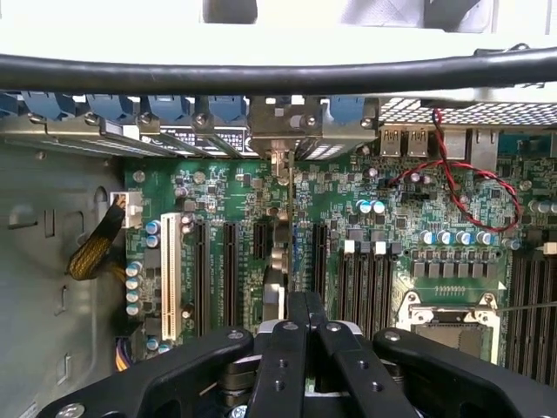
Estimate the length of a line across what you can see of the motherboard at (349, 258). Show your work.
Real size ≈ 28.7 cm
Edge pixels: (127, 258), (546, 258)
Size in pixels = 546 - 127 = 419 px
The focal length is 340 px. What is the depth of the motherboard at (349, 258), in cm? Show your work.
Depth = focal length × real size / size in pixels = 340 × 28.7 / 419 = 23.3 cm
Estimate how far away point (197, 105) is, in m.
0.12
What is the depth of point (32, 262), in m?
0.16
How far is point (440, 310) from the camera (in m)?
0.24
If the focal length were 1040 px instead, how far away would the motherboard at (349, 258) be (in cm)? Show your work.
Depth = focal length × real size / size in pixels = 1040 × 28.7 / 419 = 71.2 cm
